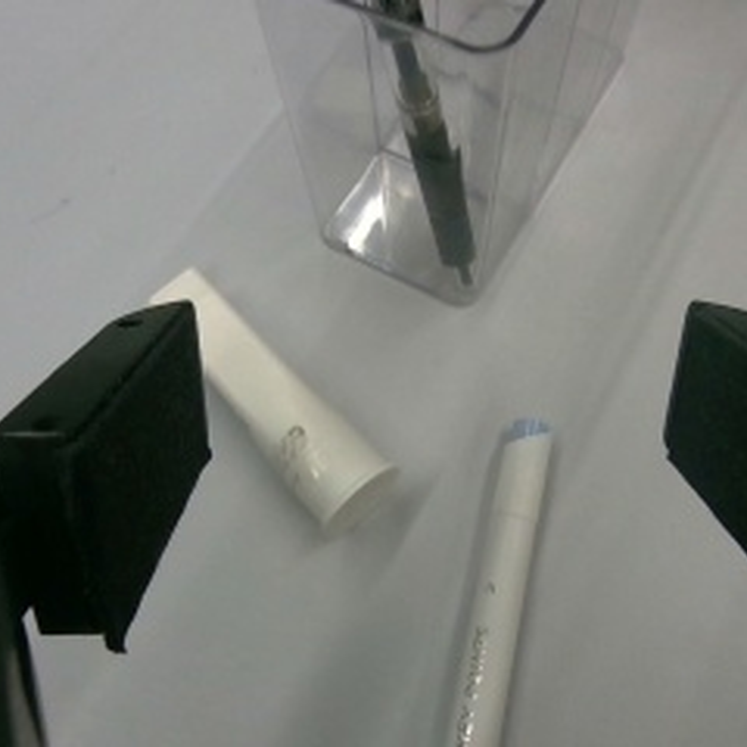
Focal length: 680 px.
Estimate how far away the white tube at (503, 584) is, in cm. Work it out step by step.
Actual size ~ 1.3 cm
Opposite edges: (476, 580), (525, 588)
Size in the image = sqrt((525 - 476)**2 + (588 - 580)**2) = 50 px
Distance from the camera = focal length * actual size / size in the image = 680 * 1.3 / 50 = 17.7 cm
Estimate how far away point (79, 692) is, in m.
0.18
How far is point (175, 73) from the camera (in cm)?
26.3
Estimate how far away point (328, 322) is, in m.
0.22
